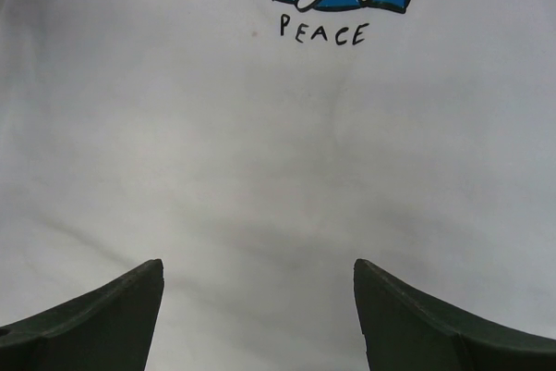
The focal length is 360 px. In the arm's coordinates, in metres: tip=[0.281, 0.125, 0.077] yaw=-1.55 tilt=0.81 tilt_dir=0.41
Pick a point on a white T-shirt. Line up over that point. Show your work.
White T-shirt: pixel (259, 142)
Where the gripper would land: (300, 241)
Error right in the image ≈ -0.024 m
Error up in the image ≈ 0.056 m
Image right, in the arm's axes = (cos(yaw), sin(yaw)) = (cos(-1.55), sin(-1.55)) = (0.021, -1.000)
Image up, in the arm's axes = (-sin(yaw), cos(yaw)) = (1.000, 0.021)
Move = error right × image right + error up × image up = -0.024 × (0.021, -1.000) + 0.056 × (1.000, 0.021) = (0.055, 0.025) m
Target = tip + move = (0.281, 0.125) + (0.055, 0.025) = (0.336, 0.150) m
Length of the move = √(0.055² + 0.025²) = 0.060 m
Already lined up (within 0.02 m)? 0.060 ≥ 0.02, so no
